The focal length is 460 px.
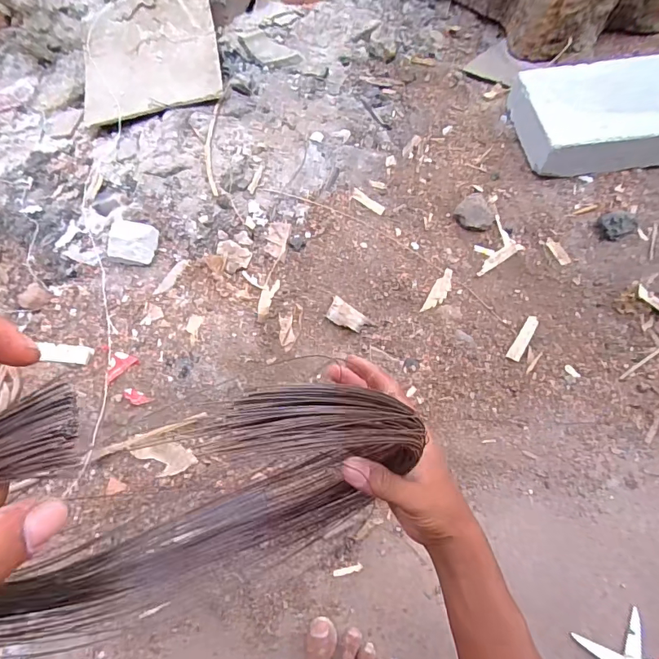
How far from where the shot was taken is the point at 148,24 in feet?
3.016

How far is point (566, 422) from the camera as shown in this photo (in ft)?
2.136

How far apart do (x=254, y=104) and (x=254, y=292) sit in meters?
0.403

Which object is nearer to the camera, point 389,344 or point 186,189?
point 389,344

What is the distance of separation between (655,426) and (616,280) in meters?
0.222

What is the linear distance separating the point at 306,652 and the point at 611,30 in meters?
1.194

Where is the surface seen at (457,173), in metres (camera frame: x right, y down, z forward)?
(0.221, -0.271, 0.793)

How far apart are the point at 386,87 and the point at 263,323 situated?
0.524 metres

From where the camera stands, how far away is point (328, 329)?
700 millimetres

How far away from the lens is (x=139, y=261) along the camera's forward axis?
736 millimetres

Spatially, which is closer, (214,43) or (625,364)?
(625,364)

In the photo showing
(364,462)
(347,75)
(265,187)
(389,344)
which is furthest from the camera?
(347,75)

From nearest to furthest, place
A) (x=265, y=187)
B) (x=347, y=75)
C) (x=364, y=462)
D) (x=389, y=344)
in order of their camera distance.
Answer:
(x=364, y=462) → (x=389, y=344) → (x=265, y=187) → (x=347, y=75)

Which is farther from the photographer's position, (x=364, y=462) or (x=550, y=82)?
(x=550, y=82)

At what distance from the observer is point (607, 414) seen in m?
0.650

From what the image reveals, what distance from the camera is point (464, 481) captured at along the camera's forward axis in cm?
62.6

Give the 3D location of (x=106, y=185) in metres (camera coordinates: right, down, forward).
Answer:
(-0.394, -0.254, 0.808)

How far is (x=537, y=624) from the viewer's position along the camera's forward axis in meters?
0.549

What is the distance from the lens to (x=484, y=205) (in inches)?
29.24

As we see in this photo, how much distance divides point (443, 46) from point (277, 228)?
1.785ft

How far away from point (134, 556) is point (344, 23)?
1.032m

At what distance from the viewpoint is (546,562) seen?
1.884ft

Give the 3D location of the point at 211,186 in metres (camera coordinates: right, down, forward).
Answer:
(-0.204, -0.248, 0.791)
